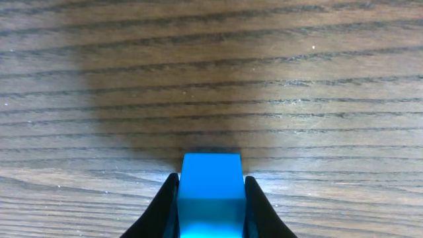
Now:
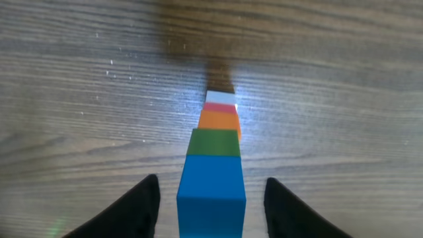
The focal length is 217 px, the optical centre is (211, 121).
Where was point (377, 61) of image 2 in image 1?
out of view
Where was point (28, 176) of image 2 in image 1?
out of view
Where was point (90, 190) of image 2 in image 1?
out of view
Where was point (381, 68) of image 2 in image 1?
out of view
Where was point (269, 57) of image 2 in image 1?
out of view
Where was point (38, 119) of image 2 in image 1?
out of view
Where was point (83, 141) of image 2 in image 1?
out of view
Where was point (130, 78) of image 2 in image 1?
out of view
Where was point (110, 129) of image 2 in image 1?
out of view
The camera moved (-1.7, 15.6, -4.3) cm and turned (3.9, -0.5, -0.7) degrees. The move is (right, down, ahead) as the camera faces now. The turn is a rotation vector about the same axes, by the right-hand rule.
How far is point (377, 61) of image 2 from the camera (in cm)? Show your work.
Match in image 1: out of view, so can't triangulate
Depth ≈ 18.0 cm
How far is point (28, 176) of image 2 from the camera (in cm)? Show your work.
Match in image 1: out of view, so can't triangulate
Depth ≈ 24.4 cm
